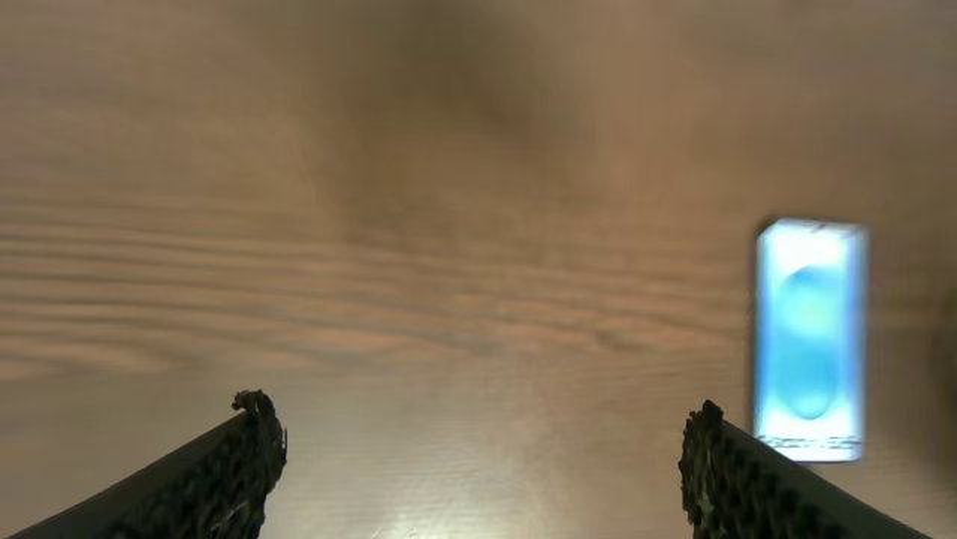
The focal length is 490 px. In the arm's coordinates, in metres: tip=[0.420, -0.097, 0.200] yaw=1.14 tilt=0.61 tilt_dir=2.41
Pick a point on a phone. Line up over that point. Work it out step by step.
Phone: at (812, 252)
Spot straight below the gripper: (413, 365)
Gap right in the image ≈ 0.284 m
Gap up in the image ≈ 0.077 m
Image right, in the arm's axes = (cos(yaw), sin(yaw)) = (cos(1.14), sin(1.14)) = (0.418, 0.909)
Image up, in the arm's axes = (-sin(yaw), cos(yaw)) = (-0.909, 0.418)
Move = gap right × image right + gap up × image up = 0.284 × (0.418, 0.909) + 0.077 × (-0.909, 0.418) = (0.049, 0.290) m
New position = tip + move = (0.420, -0.097) + (0.049, 0.290) = (0.469, 0.193) m
Length of the move = √(0.049² + 0.290²) = 0.294 m
Lined up to begin with (within 0.02 m)? 0.294 ≥ 0.02, so no
